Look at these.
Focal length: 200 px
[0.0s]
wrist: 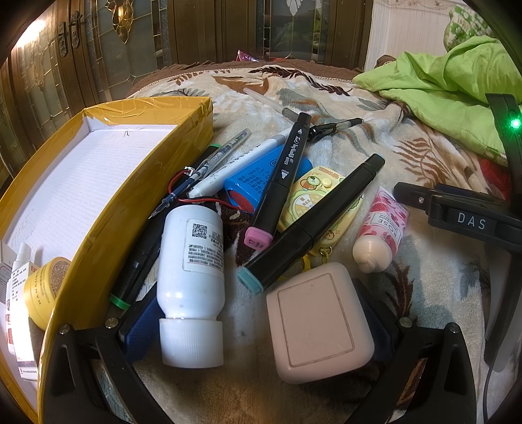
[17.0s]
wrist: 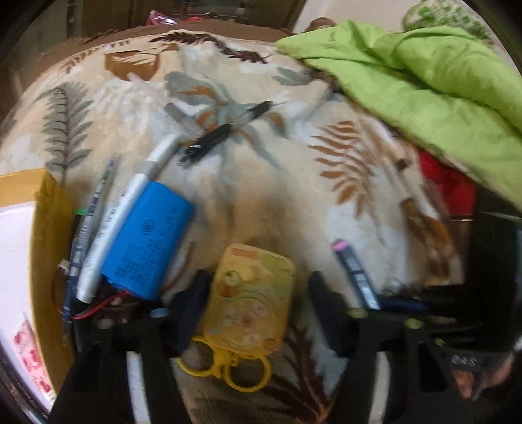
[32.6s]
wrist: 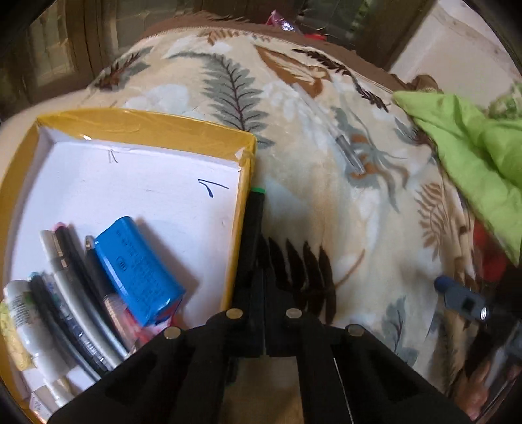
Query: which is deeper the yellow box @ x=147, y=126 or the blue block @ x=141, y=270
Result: the yellow box
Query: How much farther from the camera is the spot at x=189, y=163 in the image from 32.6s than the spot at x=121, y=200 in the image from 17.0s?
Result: 48 millimetres
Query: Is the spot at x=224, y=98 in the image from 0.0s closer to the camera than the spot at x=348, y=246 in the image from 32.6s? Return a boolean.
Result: false
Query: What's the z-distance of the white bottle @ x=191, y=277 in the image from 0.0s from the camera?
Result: 80 millimetres
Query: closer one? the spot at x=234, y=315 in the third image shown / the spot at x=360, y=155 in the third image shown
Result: the spot at x=234, y=315 in the third image shown
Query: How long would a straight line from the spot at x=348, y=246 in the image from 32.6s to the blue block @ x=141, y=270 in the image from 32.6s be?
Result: 159 millimetres
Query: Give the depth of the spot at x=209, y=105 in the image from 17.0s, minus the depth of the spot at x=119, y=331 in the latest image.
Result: 67 millimetres
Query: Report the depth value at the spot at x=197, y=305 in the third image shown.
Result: 116 millimetres
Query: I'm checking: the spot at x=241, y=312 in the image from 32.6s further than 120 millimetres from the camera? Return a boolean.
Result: false
